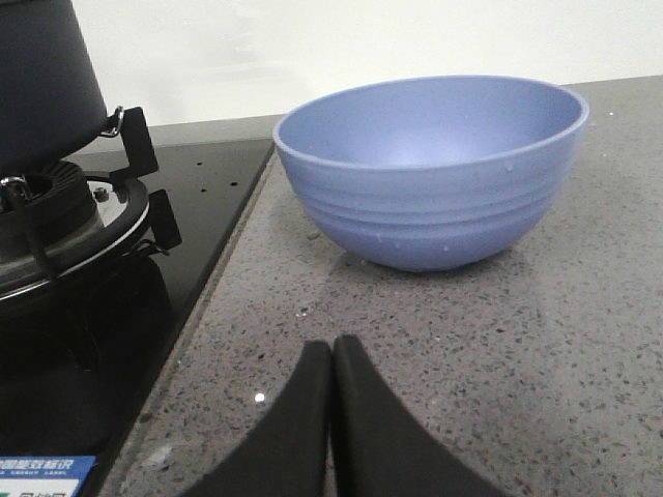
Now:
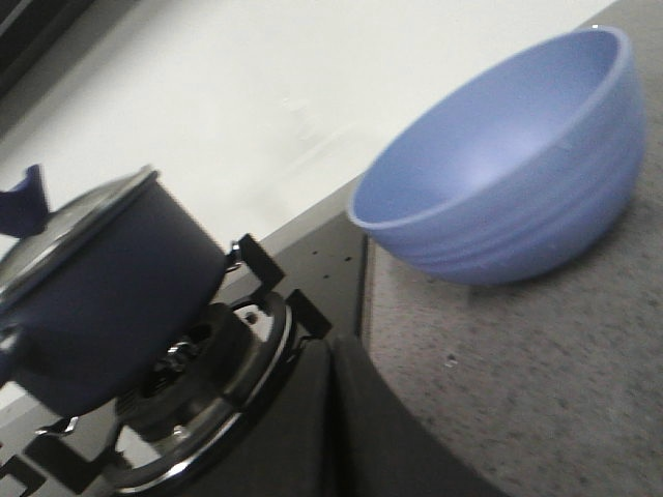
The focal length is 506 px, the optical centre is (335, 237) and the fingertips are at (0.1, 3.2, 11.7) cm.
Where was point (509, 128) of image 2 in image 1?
[442, 137]
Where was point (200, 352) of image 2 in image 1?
[32, 200]
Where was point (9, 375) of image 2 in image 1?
out of view
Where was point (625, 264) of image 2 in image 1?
[488, 292]
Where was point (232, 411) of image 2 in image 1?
[43, 276]
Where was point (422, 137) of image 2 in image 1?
[365, 102]
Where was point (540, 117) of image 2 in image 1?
[473, 141]
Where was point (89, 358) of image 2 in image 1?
out of view
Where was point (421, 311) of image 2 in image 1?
[290, 259]
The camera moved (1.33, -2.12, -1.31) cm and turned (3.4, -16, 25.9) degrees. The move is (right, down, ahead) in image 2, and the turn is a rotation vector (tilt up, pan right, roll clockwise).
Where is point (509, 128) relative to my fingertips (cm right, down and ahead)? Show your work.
Match in image 1: (442, 137)
Lens distortion: small
Corrected for the turn = (442, 137) rotated by (-3.4, 16, -25.9) degrees = (541, 87)
Parallax in y = 87 - 128 = -41 px
Pixels from centre = 87 - 237 = -150 px
Depth = (focal length · move down - pixels from centre · move ahead) / parallax = (506 · (-2.12) - (-150) · (-1.31)) / (-41) = (-1072.72 - 196.5) / (-41) = -1269.22 / (-41) = 31.0 cm
Right of the camera = (x - centre x) · depth / focal length = (509 - 335) · 31.0 / 506 = 10.7 cm
Down from the camera = (y - centre y) · depth / focal length = (128 - 237) · 31.0 / 506 = -6.7 cm
Offset = (right, down, depth) - fingertips = (10.7, -6.7, 31.0) - (0.1, 3.2, 11.7) = (10.6, -9.9, 19.3) cm
If I closed now, would that point be between the fingertips? no
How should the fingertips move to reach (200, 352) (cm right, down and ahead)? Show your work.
Match in image 1: (32, 200)
Lens distortion: small
Corrected for the turn = (32, 200) rotated by (-3.4, 16, -25.9) degrees = (214, 324)
Parallax in y = 324 - 352 = -28 px
Pixels from centre = 324 - 237 = 87 px
Depth = (focal length · move down - pixels from centre · move ahead) / parallax = (506 · (-2.12) - 87 · (-1.31)) / (-28) = (-1072.72 - (-113.97)) / (-28) = -958.75 / (-28) = 34.2 cm
Right of the camera = (x - centre x) · depth / focal length = (200 - 335) · 34.2 / 506 = -9.1 cm
Down from the camera = (y - centre y) · depth / focal length = (352 - 237) · 34.2 / 506 = 7.8 cm
Offset = (right, down, depth) - fingertips = (-9.1, 7.8, 34.2) - (0.1, 3.2, 11.7) = (-9.2, 4.6, 22.5) cm
If I closed now, would that point be between the fingertips? no
